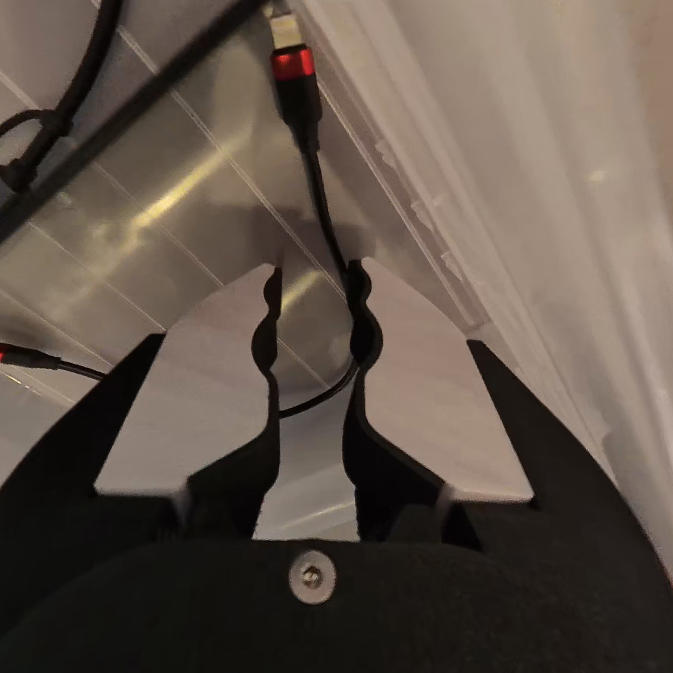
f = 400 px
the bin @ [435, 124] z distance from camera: 11.4 cm
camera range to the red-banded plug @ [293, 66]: 9.3 cm
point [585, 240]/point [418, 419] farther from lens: Point [585, 240]
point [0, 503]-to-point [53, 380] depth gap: 11.7 cm
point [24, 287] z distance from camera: 14.4 cm
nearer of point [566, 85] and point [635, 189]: Point [566, 85]
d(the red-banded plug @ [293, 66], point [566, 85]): 7.7 cm
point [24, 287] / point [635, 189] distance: 21.6 cm
